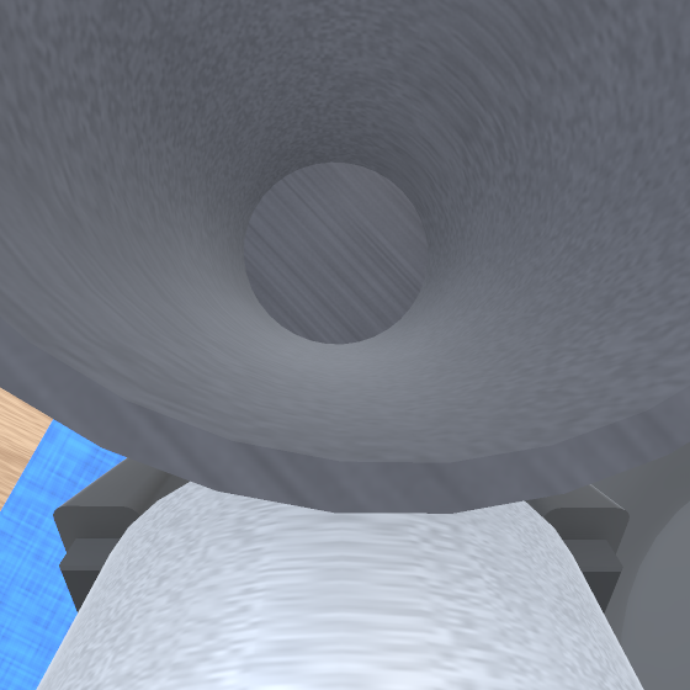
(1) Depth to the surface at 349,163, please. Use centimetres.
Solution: Close to 12.5 centimetres.
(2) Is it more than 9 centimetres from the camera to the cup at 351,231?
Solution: Yep
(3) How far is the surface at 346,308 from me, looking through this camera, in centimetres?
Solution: Roughly 12.3 centimetres from the viewpoint.
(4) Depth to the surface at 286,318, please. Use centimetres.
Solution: I'd estimate 12.2 centimetres.
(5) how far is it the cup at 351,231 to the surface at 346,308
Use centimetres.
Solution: Close to 2.1 centimetres.
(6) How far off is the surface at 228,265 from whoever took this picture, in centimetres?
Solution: Roughly 10.5 centimetres from the viewpoint.
